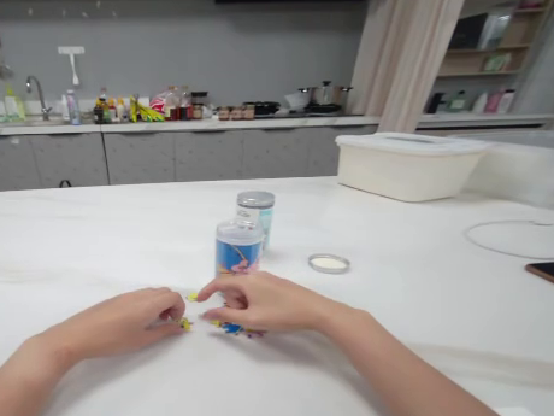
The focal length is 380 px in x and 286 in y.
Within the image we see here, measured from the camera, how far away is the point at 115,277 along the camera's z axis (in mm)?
457

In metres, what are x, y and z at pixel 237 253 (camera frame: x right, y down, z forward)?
(-0.045, 0.068, 0.423)

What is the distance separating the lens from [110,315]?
0.306 meters

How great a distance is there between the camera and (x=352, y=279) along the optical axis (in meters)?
0.541

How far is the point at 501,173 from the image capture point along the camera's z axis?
96.0 centimetres

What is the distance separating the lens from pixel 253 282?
370 mm

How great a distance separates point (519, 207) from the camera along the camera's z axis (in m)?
0.926

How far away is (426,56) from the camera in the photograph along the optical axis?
2273 mm

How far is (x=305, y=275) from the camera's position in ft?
1.762

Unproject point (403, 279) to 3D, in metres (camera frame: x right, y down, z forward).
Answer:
(0.160, 0.130, 0.553)

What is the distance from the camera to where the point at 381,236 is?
702 mm

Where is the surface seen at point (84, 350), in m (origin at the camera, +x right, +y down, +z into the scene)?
(-0.157, 0.158, 0.271)
